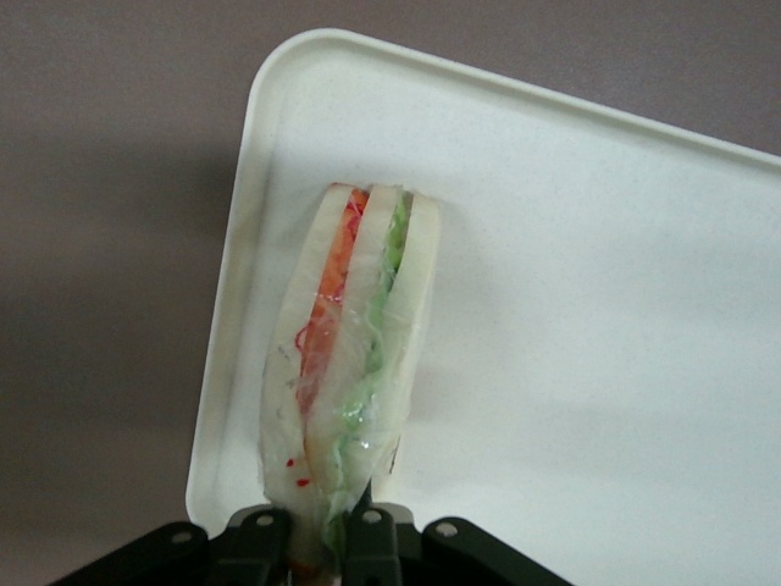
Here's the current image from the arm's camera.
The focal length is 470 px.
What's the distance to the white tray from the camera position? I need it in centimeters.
23.4 cm

